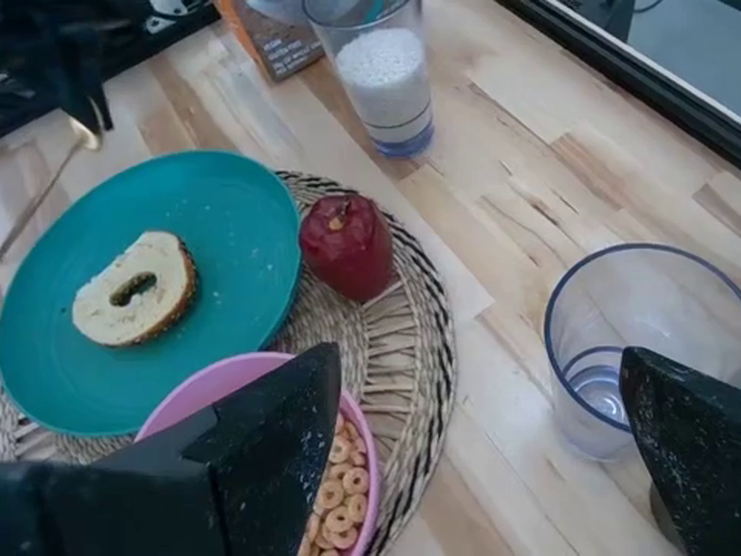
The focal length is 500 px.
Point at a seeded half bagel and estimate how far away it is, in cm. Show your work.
Position in the image: (133, 300)
Opposite edges: (90, 337), (187, 252)
Size in the image = √((187 − 90)² + (337 − 252)²) = 129 px
Real size ≈ 9.7 cm
Distance = focal length × real size ÷ size in the image = 500 × 9.7 ÷ 129 = 37.6 cm
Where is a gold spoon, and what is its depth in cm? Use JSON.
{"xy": [88, 141], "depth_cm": 44.1}
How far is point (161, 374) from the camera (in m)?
0.379
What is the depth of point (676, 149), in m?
0.425
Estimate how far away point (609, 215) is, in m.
0.405
